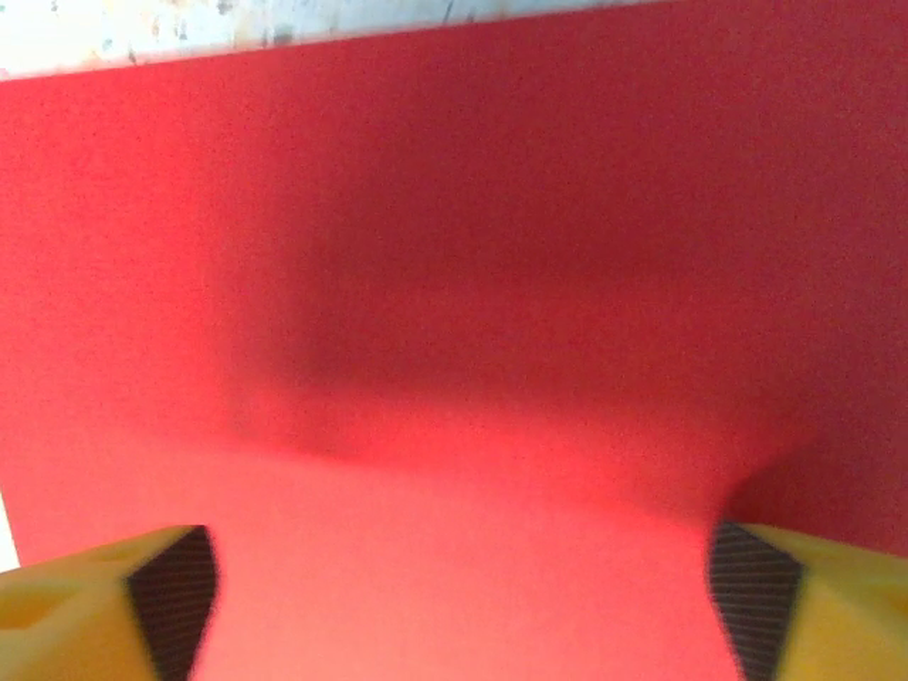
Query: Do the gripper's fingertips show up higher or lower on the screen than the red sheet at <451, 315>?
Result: Lower
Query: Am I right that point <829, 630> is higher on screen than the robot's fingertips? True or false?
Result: False
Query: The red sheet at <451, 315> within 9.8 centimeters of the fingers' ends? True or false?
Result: True
